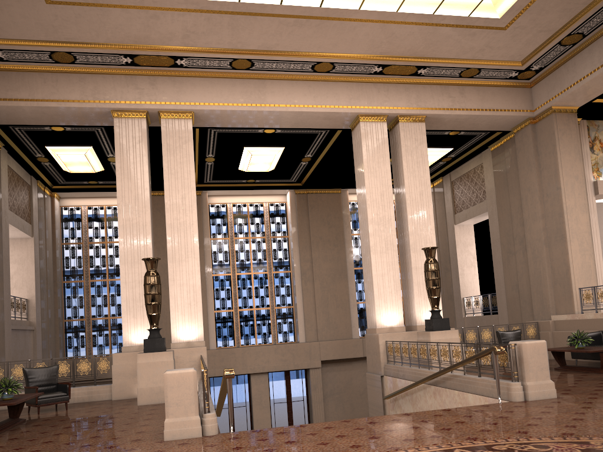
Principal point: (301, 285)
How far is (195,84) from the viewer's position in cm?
1188

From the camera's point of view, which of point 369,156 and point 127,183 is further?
point 369,156

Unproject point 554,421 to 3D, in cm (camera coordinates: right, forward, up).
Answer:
(280, 574, -150)

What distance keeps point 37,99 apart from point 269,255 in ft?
32.5

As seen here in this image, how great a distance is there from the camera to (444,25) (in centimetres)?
1086

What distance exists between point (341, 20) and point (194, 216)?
5.14 metres

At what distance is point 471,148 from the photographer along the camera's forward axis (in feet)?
54.0

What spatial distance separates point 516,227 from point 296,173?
24.1 ft

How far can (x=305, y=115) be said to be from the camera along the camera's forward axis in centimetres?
1257

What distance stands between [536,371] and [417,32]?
766 centimetres

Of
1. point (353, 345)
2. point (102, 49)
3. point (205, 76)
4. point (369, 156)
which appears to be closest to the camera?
point (102, 49)

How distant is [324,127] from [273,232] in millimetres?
6744

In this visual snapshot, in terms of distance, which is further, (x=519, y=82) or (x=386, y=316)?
(x=519, y=82)

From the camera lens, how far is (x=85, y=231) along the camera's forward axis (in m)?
18.2

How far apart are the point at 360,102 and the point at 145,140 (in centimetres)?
518

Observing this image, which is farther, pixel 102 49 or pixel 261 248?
pixel 261 248

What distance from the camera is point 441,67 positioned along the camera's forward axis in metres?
12.5

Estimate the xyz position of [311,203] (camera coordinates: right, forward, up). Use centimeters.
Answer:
(38, 1935, 305)

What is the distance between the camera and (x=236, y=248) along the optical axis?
19283mm

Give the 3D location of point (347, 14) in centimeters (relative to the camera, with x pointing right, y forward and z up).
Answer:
(90, 1024, 535)

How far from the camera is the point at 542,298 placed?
13.7m

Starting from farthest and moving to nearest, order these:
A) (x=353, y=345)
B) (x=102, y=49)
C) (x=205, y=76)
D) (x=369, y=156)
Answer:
(x=353, y=345) > (x=369, y=156) > (x=205, y=76) > (x=102, y=49)

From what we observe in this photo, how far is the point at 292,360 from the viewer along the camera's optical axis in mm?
18323
